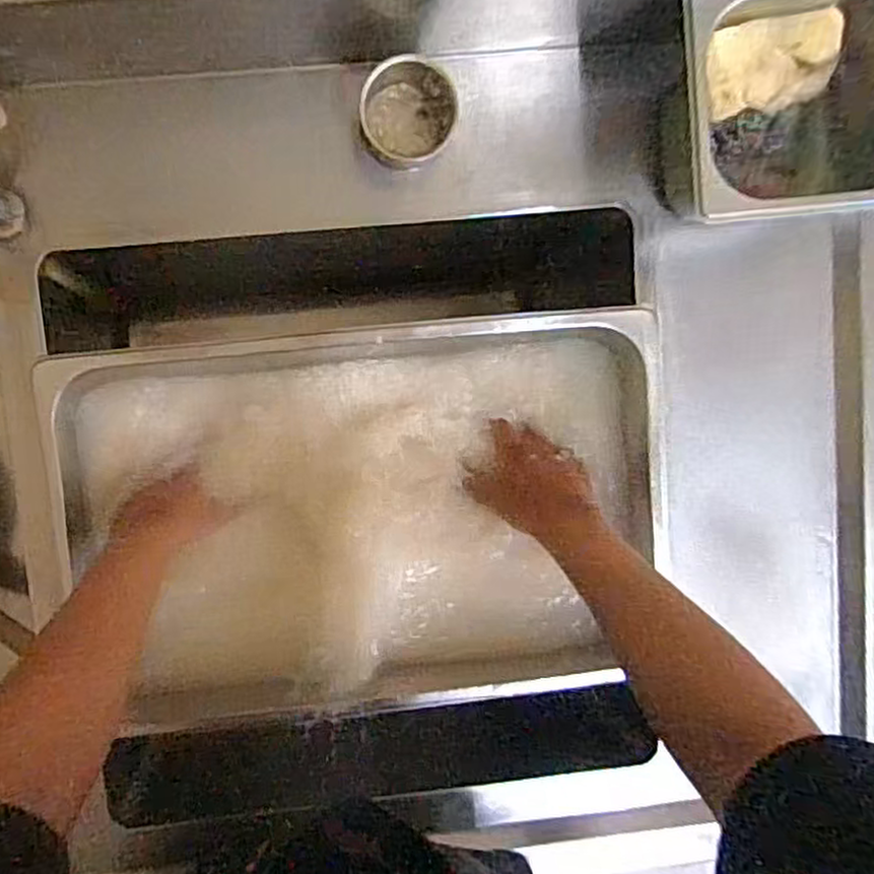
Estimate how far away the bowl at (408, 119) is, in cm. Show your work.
Opposite edges: (408, 55), (408, 169)
Actual size ≈ 8.9 cm
Size in the image = 169 - 55 = 114 px
Focal length ≈ 720 px
Depth = focal length * actual size / size in the image = 720 * 8.9 / 114 = 56.2 cm
